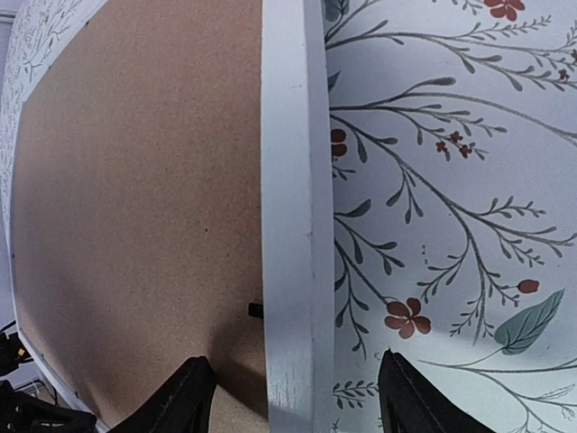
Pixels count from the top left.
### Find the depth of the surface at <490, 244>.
About 9.2 centimeters from the camera.

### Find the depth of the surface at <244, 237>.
About 10.1 centimeters from the camera.

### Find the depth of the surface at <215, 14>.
About 10.7 centimeters from the camera.

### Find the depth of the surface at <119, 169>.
About 13.1 centimeters from the camera.

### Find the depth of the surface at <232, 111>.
About 10.2 centimeters from the camera.

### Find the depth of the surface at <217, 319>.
About 10.7 centimeters from the camera.

